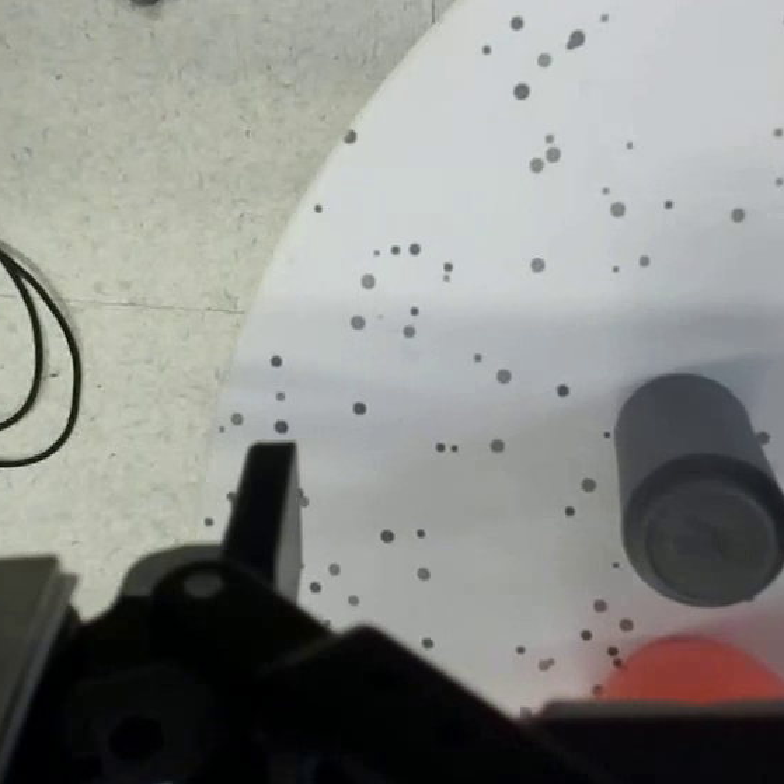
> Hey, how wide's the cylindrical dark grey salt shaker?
0.025 metres
